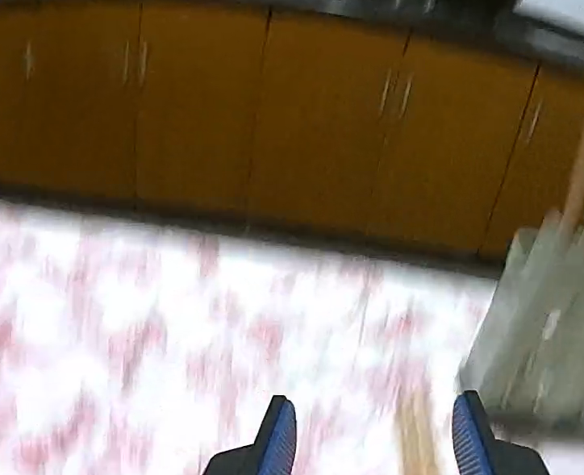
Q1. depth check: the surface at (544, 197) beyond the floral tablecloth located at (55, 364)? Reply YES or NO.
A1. YES

